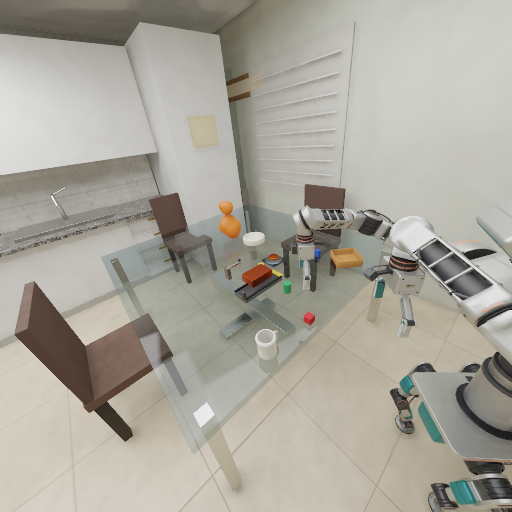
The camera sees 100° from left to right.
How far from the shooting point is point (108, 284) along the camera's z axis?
8.488ft

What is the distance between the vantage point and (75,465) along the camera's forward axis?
126.9 cm

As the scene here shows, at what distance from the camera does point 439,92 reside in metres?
1.466

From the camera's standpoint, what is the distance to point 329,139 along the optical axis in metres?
2.141

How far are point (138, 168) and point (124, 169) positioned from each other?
171 millimetres

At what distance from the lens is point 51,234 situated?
2.124 metres

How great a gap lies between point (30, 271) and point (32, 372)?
0.929 meters

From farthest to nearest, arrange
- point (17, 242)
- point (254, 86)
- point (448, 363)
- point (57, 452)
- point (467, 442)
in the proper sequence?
point (254, 86), point (17, 242), point (448, 363), point (57, 452), point (467, 442)

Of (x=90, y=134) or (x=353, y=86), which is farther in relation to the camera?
(x=90, y=134)

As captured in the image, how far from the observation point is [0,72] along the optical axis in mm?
1696

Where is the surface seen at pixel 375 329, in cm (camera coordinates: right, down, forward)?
(103.5, 63.6, 186.0)

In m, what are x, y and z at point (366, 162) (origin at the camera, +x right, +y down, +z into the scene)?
(1.023, -0.865, 1.988)

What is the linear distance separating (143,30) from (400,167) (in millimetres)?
2445

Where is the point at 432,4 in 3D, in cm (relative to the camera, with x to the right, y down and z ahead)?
(110.1, -156.9, 134.0)

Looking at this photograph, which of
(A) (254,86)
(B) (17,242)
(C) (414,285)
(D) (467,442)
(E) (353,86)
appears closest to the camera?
(C) (414,285)

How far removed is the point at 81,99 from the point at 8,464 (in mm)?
2845

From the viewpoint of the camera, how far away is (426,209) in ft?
5.859

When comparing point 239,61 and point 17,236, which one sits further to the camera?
point 239,61

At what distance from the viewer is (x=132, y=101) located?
227.7 cm

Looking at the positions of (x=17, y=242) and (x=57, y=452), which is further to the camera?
(x=17, y=242)

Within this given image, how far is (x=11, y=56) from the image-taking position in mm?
1705

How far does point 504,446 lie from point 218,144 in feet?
9.717

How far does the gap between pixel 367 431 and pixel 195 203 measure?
2.550 metres
